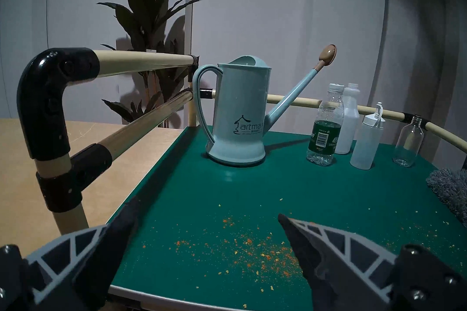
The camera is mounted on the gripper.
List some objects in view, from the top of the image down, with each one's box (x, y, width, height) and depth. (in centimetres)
light blue watering can: [193, 45, 143, 121]; 43.1 cm
white squeeze bottle: [335, 83, 25, 71]; 52.3 cm
clear bottle with green label: [306, 84, 38, 82]; 45.2 cm
white plastic bottle: [350, 102, 35, 68]; 44.9 cm
clear empty bottle: [393, 115, 31, 52]; 49.7 cm

